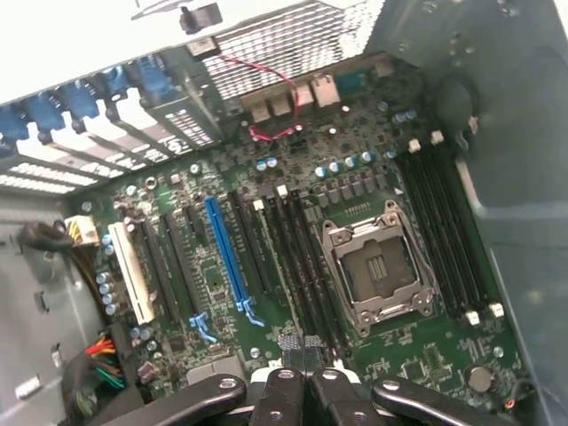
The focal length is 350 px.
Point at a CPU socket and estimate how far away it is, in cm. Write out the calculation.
Position in the image: (383, 275)
Opposite edges: (365, 221), (395, 315)
Size in the image = √((395 − 365)² + (315 − 221)²) = 99 px
Actual size ≈ 8.4 cm
Depth = focal length × actual size ÷ size in the image = 350 × 8.4 ÷ 99 = 29.7 cm
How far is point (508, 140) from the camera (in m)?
0.232
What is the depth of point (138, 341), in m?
0.292
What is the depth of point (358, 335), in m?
0.299
